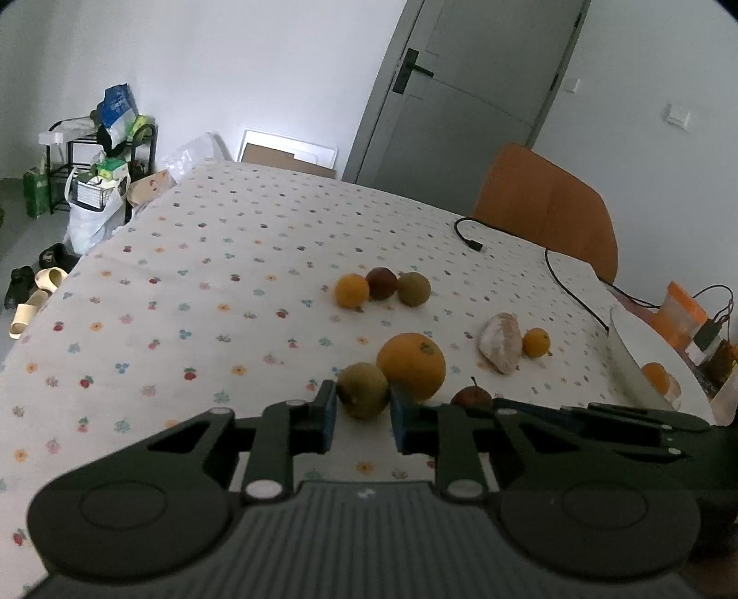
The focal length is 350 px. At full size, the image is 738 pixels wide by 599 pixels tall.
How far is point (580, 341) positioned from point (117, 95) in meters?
1.874

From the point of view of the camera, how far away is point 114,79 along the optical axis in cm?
110.5

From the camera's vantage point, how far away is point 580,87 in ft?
3.910

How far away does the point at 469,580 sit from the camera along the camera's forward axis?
36mm

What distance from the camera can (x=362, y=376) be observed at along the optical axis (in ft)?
0.508

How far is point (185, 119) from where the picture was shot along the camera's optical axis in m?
1.343

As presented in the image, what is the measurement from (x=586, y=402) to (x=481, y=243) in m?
0.272

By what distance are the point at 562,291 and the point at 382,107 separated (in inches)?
54.55

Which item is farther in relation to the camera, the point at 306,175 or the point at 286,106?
the point at 286,106

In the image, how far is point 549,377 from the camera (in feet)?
0.849

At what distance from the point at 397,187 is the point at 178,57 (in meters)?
1.338

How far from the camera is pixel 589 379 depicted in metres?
0.274

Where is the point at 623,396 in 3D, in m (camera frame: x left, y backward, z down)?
(-0.266, -0.275, 0.091)

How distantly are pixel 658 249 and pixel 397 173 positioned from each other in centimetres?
125.7

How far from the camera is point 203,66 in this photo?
3.923 feet

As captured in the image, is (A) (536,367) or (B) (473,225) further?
(B) (473,225)

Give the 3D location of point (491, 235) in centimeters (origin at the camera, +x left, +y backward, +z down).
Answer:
(-19.3, -50.1, -11.3)

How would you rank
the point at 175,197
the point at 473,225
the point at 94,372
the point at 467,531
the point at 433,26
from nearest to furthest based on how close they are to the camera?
the point at 467,531 → the point at 94,372 → the point at 175,197 → the point at 473,225 → the point at 433,26

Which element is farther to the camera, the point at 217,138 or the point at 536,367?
the point at 217,138

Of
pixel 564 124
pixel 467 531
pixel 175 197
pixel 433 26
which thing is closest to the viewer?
pixel 467 531

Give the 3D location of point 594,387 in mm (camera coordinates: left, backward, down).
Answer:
(-216, -268, 75)

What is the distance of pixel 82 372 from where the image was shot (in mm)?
129

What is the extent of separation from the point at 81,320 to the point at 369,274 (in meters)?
0.203
